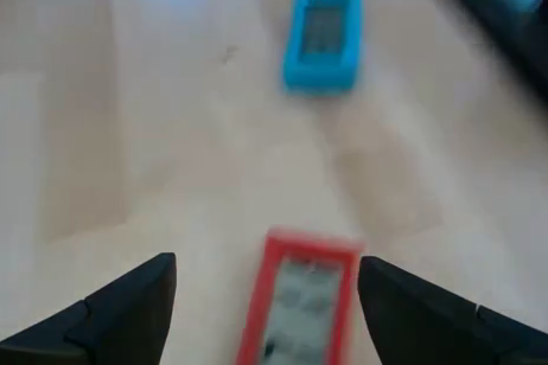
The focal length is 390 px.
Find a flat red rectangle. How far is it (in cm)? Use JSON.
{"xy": [298, 325], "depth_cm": 14.3}
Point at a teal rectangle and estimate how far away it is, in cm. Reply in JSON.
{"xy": [324, 38], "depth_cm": 20.4}
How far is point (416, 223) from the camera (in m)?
0.15
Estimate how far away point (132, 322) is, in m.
0.07
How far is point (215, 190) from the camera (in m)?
0.18
